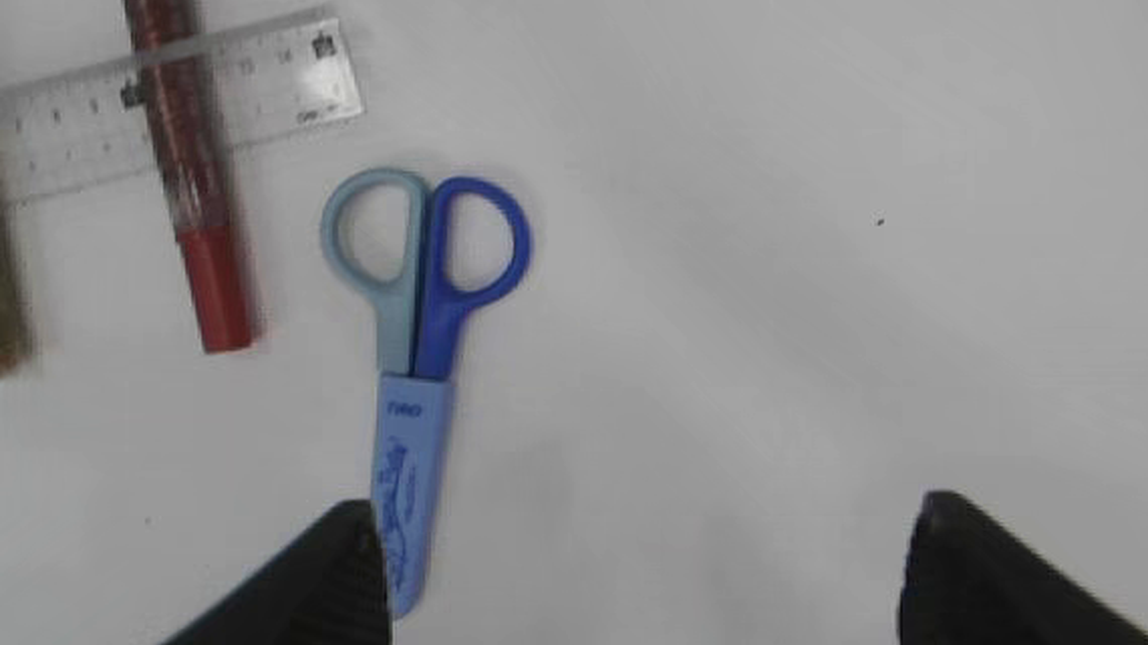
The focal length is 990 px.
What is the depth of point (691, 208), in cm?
26.0
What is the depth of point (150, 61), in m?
0.248
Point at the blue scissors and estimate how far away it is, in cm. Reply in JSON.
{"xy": [411, 355], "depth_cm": 26.1}
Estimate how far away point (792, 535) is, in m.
0.270
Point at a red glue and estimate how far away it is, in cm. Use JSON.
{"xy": [178, 111], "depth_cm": 24.9}
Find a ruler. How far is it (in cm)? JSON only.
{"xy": [73, 123], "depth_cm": 25.9}
